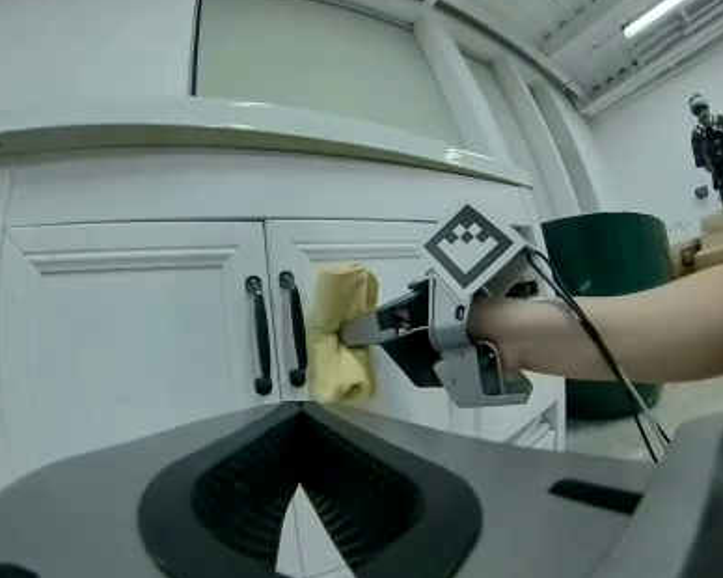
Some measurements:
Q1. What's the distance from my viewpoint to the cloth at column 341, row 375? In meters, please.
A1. about 0.291 meters

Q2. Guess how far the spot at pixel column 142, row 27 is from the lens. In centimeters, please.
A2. about 62.6 centimeters

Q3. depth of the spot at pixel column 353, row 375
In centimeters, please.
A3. about 29.0 centimeters

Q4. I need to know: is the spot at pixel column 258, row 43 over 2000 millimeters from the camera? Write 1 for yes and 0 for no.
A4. 0

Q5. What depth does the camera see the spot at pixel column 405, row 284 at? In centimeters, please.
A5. about 39.0 centimeters

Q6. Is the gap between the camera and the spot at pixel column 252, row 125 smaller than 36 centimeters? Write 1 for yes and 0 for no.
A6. 1

